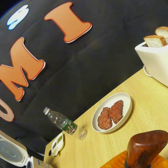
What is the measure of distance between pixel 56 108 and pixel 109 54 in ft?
1.626

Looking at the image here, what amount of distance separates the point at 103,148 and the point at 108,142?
0.030 meters

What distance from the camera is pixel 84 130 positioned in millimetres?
510

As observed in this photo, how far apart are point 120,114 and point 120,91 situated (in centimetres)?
19.1

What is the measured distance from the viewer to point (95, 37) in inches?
22.20

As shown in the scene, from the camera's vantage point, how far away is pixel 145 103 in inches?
13.64

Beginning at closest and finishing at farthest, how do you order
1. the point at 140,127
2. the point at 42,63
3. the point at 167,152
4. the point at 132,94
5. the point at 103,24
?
the point at 167,152, the point at 140,127, the point at 132,94, the point at 103,24, the point at 42,63

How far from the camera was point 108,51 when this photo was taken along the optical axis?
58.6 cm

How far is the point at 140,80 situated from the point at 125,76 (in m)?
0.149

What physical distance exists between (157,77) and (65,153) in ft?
2.018

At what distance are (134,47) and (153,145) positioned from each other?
61.7 centimetres

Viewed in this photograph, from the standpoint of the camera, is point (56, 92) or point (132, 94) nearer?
point (132, 94)

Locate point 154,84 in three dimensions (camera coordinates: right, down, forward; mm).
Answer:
(273, -2, 384)

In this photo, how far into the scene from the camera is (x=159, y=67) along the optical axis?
10.53 inches

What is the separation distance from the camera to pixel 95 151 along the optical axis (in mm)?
357

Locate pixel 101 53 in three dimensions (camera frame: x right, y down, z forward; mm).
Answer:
(81, -186, 592)

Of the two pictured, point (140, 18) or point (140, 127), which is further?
point (140, 18)

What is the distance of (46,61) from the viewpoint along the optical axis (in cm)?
62.6

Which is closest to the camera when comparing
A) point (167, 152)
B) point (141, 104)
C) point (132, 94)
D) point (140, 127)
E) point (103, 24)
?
point (167, 152)

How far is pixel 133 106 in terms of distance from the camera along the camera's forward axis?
1.278 ft

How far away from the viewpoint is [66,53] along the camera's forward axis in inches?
23.83

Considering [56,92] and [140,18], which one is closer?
[140,18]

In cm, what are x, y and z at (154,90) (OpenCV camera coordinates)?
(25.6, 2.3, 36.0)
